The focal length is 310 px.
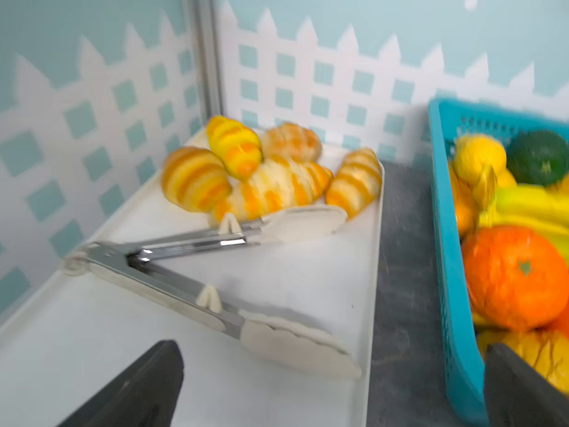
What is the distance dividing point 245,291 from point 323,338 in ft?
0.303

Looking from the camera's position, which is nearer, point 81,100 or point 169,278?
point 169,278

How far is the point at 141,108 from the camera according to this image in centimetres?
40.4

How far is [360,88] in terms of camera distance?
1.435 feet

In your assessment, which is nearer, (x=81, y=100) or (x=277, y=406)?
(x=277, y=406)

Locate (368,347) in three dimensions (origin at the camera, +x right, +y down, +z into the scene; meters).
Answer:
(0.069, 0.100, 0.249)

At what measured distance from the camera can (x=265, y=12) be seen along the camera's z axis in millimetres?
419

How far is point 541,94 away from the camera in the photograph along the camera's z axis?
356 millimetres

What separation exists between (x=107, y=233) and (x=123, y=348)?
11.7cm

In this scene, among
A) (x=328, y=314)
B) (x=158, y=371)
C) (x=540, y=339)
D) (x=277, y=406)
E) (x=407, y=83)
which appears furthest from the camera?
(x=407, y=83)

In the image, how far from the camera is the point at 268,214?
12.91 inches

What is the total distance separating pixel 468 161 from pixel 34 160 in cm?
42.7

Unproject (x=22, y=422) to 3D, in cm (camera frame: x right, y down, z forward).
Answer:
(-16.2, 12.2, 23.4)

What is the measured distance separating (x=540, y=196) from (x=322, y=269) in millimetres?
253

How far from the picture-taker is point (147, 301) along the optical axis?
28.9 centimetres

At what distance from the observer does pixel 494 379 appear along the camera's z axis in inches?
3.32

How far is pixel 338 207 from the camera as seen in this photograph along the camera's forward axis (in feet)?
1.072
